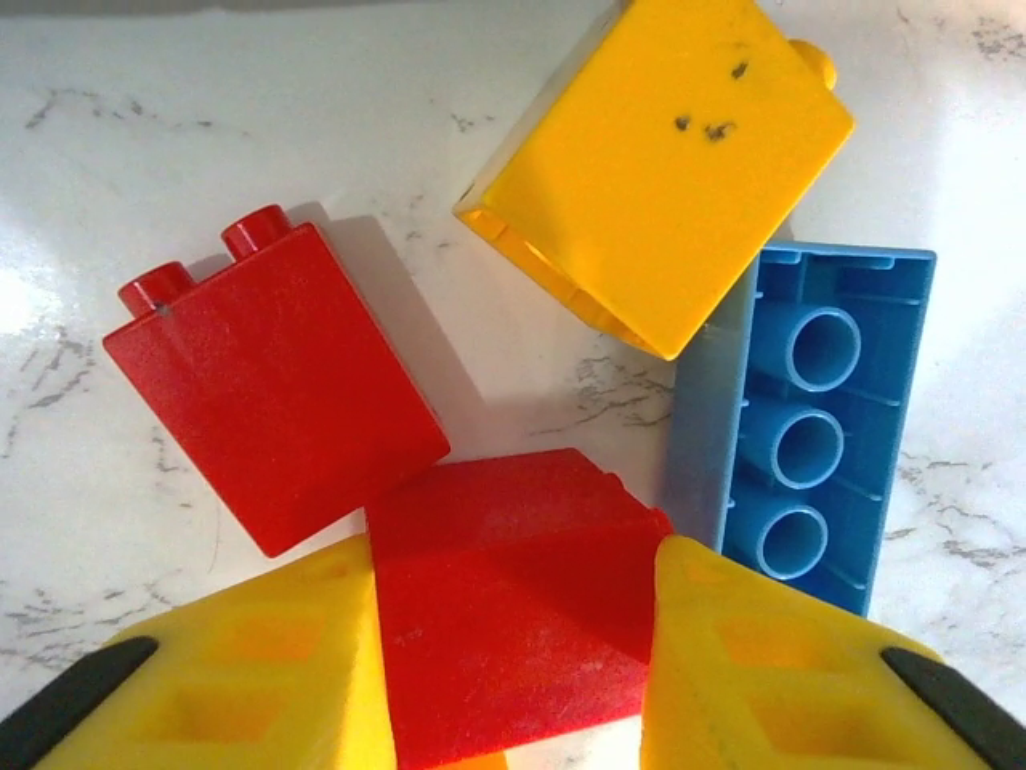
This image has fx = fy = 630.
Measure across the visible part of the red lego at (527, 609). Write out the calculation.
Real span ≈ 4.3 cm
Edge pixels: (510, 456), (543, 738)
Span in pixels = √((543 − 510)² + (738 − 456)²) = 284 px
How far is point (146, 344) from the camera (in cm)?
8.1
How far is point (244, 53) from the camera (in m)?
0.090
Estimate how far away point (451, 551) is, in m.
0.082
